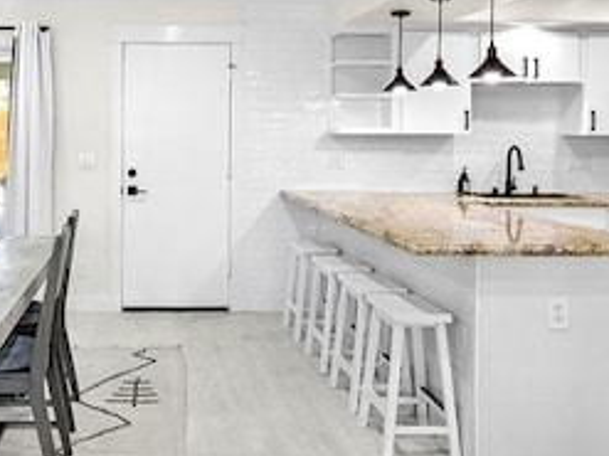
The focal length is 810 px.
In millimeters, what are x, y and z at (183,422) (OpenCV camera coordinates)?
(-553, 870, 3659)

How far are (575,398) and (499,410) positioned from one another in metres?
0.29

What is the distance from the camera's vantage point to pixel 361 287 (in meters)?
3.97

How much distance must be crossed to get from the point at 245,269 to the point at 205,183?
711mm

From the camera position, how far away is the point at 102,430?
3488 mm

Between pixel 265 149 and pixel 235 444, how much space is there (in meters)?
3.00

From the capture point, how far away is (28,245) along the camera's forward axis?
3803mm

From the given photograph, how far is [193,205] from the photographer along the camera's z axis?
5.97 metres

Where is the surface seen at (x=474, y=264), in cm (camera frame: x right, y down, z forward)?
(63, 13, 331)

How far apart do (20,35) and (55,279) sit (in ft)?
10.5

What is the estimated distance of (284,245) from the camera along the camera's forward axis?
6.13m

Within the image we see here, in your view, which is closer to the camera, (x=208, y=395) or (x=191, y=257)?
(x=208, y=395)

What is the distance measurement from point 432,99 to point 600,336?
2.93 m

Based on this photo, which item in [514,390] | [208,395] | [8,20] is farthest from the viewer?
[8,20]

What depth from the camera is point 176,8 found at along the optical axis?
5.79m

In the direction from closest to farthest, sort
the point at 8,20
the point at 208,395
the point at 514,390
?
the point at 514,390 < the point at 208,395 < the point at 8,20

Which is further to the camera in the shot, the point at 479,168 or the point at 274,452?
the point at 479,168

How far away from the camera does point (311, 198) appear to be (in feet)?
17.9

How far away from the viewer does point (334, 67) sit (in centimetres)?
604

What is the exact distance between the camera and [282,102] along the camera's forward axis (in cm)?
604

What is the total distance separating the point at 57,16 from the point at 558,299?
13.0 ft

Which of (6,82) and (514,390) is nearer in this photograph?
(514,390)

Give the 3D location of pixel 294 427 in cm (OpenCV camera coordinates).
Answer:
(-6, 87, 368)
